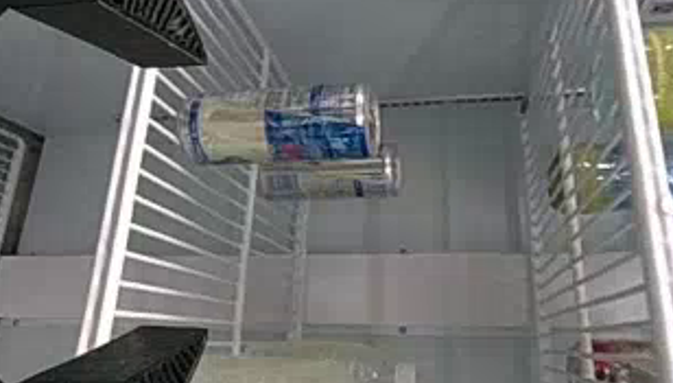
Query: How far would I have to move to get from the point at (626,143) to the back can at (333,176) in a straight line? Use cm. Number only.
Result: 26.5
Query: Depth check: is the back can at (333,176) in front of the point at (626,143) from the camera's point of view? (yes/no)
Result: no
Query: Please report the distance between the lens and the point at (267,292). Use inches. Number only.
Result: 23.2
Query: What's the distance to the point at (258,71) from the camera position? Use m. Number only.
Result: 0.520
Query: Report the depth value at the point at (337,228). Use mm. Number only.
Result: 615
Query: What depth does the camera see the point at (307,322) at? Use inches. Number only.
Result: 22.5
